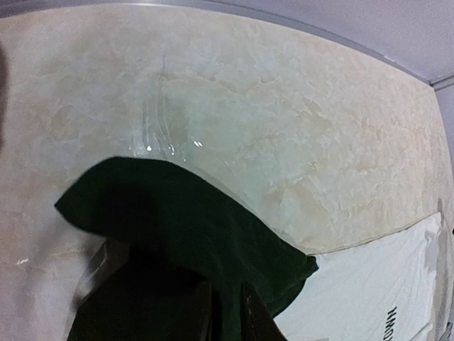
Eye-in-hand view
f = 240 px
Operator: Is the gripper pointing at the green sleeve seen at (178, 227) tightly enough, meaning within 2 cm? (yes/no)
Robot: No.
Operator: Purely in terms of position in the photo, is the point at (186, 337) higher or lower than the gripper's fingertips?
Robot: Lower.
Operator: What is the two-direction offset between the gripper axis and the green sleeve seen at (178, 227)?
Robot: Left: 3.4 cm; down: 2.2 cm.
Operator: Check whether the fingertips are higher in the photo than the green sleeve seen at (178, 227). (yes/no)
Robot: No.
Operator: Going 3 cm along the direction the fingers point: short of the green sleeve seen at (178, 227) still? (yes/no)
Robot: Yes.
